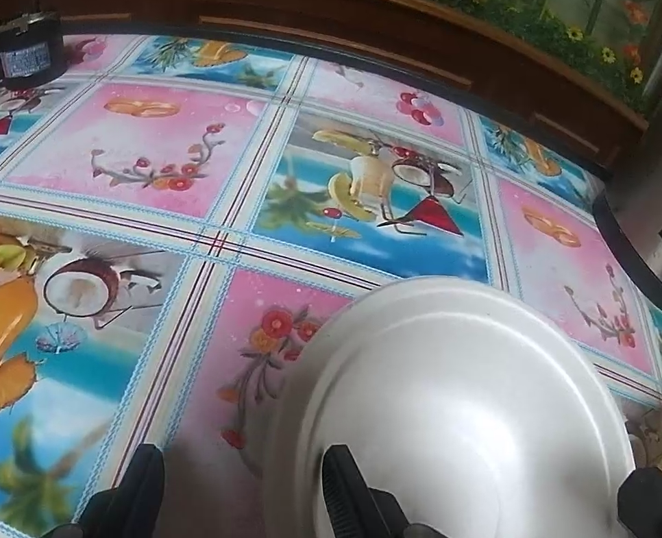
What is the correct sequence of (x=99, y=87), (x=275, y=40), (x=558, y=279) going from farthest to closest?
(x=275, y=40) > (x=99, y=87) > (x=558, y=279)

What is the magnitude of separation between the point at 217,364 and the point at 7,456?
0.278 ft

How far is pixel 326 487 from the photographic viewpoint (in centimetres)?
9.6

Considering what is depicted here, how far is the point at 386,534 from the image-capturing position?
0.242ft

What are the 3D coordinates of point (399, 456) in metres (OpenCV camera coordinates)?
(0.026, 0.063, 0.135)

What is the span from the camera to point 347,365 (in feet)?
0.37

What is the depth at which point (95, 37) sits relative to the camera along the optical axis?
32.2cm

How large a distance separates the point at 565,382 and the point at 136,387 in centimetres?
15.5

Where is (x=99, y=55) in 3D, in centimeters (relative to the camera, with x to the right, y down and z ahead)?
(-18.5, -19.8, 29.6)

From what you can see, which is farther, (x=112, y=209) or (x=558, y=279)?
(x=558, y=279)

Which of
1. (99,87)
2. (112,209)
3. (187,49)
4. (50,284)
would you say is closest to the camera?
(50,284)

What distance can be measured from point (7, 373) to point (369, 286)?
15.4cm

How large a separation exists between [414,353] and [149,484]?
0.09m

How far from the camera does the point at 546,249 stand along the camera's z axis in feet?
0.83

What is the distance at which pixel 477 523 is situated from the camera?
5.11 inches

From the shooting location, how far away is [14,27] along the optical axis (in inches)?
8.59

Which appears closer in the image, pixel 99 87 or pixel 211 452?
pixel 211 452

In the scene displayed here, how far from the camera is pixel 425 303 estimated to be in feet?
0.43

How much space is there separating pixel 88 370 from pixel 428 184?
8.41 inches

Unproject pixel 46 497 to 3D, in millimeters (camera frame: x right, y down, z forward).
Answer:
(-89, 71, 97)

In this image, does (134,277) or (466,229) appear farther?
(466,229)

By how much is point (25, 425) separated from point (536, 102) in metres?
1.17

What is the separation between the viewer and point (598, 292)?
0.25 metres
